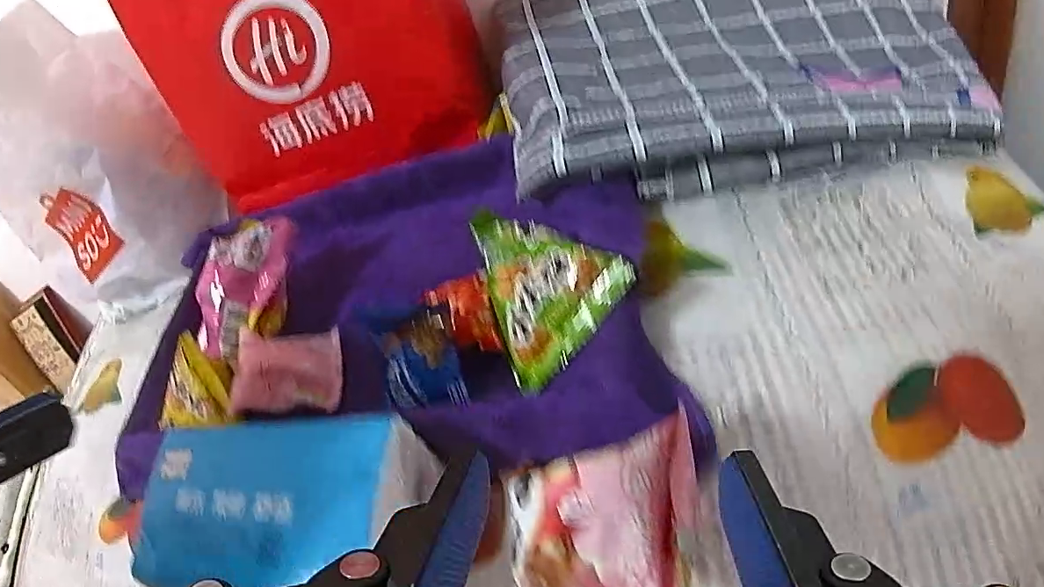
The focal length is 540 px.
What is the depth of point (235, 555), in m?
0.161
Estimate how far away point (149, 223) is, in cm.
32.9
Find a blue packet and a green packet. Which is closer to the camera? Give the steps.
Blue packet: at (257, 509), depth ≈ 17.2 cm
Green packet: at (554, 286), depth ≈ 22.9 cm
Comparison: 17.2 < 22.9
Answer: blue packet
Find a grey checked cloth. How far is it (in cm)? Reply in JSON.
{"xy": [764, 53], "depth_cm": 32.5}
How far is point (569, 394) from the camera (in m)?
0.210
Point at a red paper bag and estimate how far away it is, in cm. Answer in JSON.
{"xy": [300, 25], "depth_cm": 26.7}
